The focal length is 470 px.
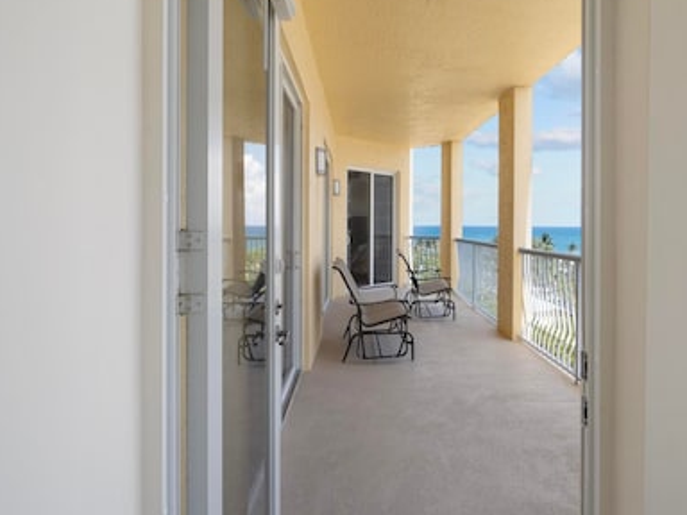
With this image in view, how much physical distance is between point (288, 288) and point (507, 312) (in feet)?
8.55

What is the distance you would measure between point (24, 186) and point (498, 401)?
124 inches

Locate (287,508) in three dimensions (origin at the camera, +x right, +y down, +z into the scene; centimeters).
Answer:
(-22, 107, 211)

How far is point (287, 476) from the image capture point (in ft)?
7.72

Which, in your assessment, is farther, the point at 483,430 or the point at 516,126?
the point at 516,126

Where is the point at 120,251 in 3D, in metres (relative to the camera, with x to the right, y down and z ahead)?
(-0.33, -0.01, 0.78)

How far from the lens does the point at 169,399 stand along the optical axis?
2.90ft

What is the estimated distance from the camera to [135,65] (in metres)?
0.81

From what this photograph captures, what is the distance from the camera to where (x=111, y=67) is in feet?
2.42

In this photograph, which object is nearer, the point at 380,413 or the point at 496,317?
the point at 380,413

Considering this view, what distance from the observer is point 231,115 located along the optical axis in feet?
4.00

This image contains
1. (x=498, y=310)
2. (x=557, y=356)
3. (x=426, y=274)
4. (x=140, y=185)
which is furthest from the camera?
(x=426, y=274)

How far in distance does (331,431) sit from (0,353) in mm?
2462

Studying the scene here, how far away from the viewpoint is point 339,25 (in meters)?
3.37

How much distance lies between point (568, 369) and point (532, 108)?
2.68 metres

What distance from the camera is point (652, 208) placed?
766mm

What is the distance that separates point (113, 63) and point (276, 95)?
1.06 meters

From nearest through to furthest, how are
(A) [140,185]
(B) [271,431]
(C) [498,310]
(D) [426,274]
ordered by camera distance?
(A) [140,185], (B) [271,431], (C) [498,310], (D) [426,274]

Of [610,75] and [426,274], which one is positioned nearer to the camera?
[610,75]

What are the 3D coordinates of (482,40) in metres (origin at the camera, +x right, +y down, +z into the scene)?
(1.08, -1.67, 3.43)

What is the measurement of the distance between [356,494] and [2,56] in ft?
6.91

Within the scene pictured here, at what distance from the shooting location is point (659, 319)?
0.78m

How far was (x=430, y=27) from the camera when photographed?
3.28 metres
